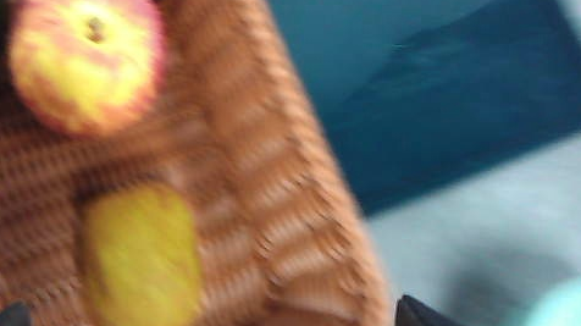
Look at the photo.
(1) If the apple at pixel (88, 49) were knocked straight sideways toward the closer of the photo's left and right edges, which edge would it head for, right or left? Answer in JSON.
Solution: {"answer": "left"}
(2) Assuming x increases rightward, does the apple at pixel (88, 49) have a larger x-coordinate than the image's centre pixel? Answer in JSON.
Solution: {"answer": "no"}
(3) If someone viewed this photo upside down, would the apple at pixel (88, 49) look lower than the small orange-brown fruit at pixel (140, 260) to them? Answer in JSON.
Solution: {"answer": "yes"}
